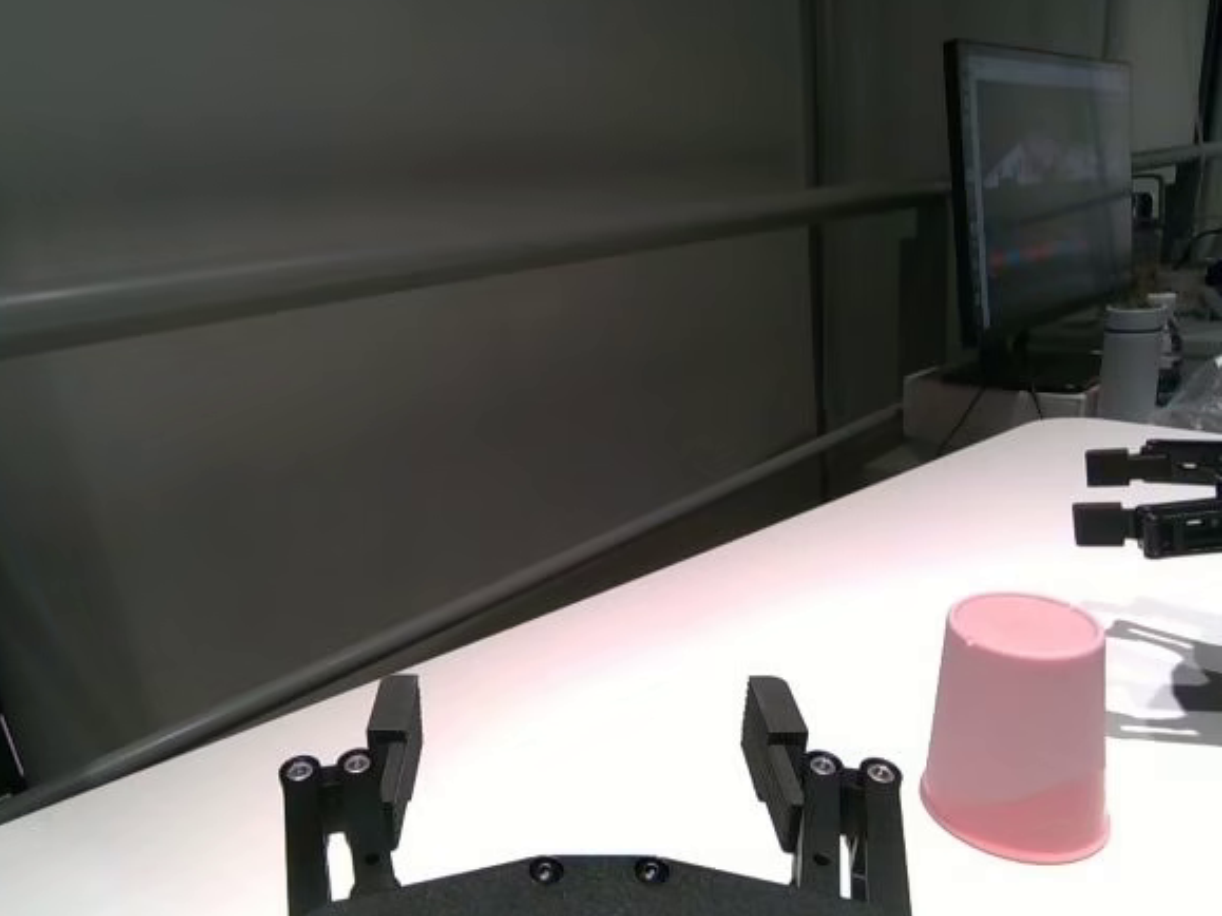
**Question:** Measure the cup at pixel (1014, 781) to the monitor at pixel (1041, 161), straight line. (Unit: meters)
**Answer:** 1.133 m

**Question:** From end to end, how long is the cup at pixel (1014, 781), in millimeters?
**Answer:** 99 mm

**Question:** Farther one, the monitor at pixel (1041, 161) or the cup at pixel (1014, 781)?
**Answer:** The monitor

